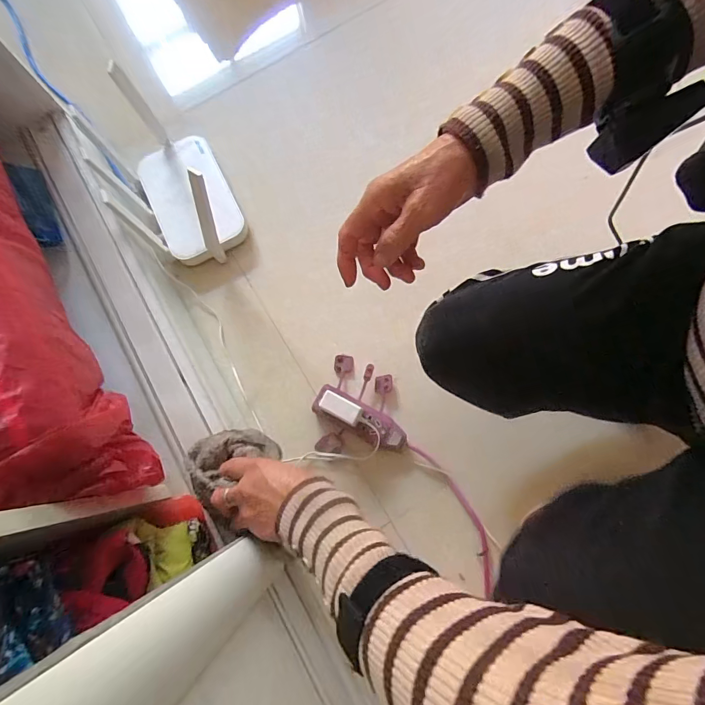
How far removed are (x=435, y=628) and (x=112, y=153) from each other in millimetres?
744

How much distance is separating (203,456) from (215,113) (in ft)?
2.10

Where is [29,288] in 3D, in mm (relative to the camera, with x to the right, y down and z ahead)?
(-310, -61, 380)

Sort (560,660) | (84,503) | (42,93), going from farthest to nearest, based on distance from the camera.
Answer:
(42,93), (84,503), (560,660)

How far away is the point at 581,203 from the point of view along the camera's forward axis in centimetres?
69.2

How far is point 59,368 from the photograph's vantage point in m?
0.35

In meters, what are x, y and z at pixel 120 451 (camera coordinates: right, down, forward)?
(-0.224, 0.095, 0.381)

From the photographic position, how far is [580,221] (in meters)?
0.71

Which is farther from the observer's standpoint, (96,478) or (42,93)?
(42,93)

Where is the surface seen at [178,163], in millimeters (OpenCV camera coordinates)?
(-288, -314, 657)

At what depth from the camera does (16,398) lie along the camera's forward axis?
0.30 meters

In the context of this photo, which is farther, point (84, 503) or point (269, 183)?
point (269, 183)

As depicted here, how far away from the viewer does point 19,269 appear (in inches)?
15.15

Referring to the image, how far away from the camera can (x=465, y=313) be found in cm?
38.5

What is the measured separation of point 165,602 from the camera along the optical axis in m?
0.24

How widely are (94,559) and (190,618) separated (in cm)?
16.9

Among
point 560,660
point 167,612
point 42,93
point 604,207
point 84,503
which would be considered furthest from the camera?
point 604,207

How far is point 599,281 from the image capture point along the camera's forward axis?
0.34 m

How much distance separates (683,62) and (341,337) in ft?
1.52

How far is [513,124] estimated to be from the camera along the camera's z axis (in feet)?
0.87

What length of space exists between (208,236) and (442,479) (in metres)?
0.50

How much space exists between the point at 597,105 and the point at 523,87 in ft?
0.19

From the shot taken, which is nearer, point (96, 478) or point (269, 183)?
point (96, 478)
